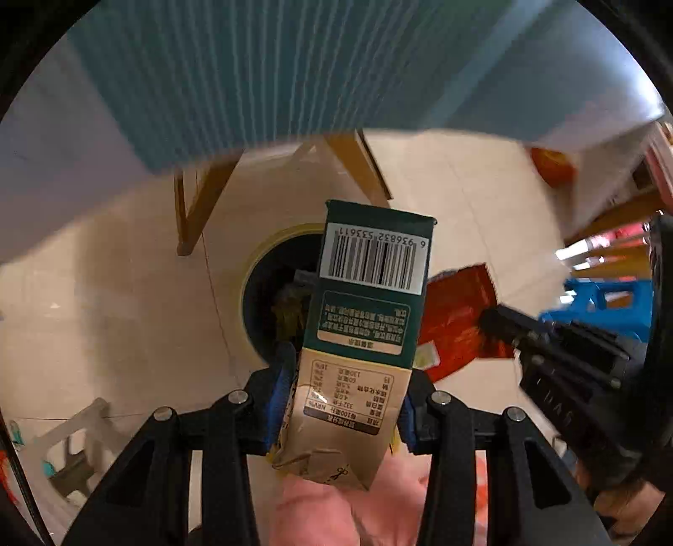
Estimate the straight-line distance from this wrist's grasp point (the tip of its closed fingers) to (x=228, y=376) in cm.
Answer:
51.7

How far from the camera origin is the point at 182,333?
21.12 inches

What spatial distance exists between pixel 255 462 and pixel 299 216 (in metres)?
0.628

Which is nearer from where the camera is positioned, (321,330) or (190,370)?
(321,330)

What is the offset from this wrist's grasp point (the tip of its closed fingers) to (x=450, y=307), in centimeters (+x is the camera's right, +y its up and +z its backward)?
(7.6, 2.0, -2.8)

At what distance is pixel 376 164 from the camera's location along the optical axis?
507 millimetres

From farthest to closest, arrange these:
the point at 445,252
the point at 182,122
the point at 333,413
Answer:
1. the point at 445,252
2. the point at 333,413
3. the point at 182,122

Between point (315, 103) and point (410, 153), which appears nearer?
point (315, 103)

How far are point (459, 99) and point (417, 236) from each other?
0.235ft

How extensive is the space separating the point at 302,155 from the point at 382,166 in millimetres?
227

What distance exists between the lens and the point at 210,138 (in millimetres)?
75

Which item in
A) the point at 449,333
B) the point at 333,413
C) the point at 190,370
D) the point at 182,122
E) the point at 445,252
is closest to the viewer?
the point at 182,122

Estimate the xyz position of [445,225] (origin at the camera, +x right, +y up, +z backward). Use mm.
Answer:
(317, 170, -688)

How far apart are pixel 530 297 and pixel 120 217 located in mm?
1349

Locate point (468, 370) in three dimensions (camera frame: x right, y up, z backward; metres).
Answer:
(0.380, -0.247, -0.642)

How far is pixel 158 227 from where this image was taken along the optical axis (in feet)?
1.806

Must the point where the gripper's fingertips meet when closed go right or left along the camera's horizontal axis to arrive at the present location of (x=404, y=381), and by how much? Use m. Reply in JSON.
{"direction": "right", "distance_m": 0.024}

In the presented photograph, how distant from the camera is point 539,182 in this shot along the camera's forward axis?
846mm

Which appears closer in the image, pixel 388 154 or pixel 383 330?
pixel 383 330

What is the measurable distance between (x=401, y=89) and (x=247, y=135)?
6.0 centimetres

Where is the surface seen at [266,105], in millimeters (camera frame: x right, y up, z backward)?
(-23, 59, -69)

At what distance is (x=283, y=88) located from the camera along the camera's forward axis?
0.206ft

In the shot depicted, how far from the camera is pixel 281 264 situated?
0.441m

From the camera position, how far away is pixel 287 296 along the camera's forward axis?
514 mm

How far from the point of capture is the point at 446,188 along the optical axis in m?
0.708

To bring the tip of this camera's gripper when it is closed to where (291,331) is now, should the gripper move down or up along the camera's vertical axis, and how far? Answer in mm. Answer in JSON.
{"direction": "down", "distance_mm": 61}

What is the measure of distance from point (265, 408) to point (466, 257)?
2.460ft
